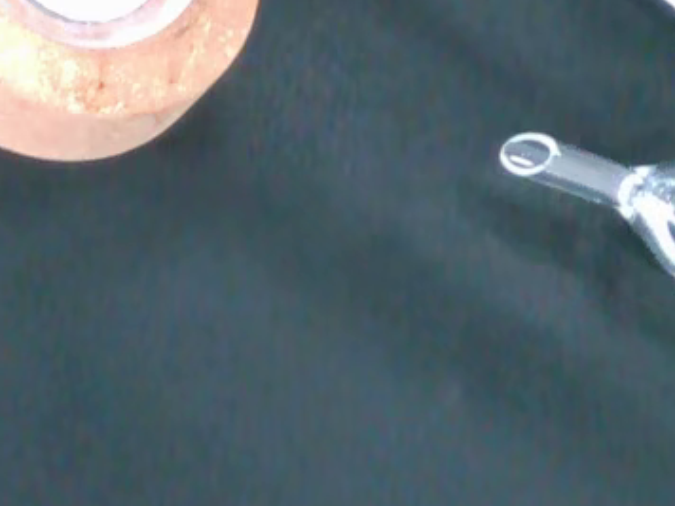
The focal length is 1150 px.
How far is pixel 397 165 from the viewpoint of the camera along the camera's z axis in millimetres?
294

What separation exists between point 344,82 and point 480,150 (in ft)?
0.139

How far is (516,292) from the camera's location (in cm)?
30.2

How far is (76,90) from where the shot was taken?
0.226 m

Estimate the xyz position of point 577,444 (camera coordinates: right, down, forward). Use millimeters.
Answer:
(60, 49, 300)

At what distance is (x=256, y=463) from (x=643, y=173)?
0.130 meters

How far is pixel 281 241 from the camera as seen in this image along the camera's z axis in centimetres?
27.2

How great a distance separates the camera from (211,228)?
0.264 meters

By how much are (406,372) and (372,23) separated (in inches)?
3.57

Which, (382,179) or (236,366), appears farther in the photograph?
(382,179)

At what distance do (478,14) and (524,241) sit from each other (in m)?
0.064

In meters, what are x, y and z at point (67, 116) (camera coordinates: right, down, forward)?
(-0.054, -0.027, 0.228)

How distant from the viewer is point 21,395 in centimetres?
23.3

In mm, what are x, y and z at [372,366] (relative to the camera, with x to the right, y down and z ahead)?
(8, 27, 276)

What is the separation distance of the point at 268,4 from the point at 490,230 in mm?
81

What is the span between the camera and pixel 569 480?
0.296m

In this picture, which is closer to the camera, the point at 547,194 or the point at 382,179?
the point at 382,179

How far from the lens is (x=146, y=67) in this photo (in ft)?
0.767

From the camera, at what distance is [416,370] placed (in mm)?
281

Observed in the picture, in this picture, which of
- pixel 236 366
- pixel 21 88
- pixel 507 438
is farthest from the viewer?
pixel 507 438

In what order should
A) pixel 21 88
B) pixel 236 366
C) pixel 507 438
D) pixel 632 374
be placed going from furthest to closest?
pixel 632 374 > pixel 507 438 > pixel 236 366 > pixel 21 88

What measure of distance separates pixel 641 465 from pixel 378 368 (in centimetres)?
8.1

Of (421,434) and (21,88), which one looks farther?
(421,434)
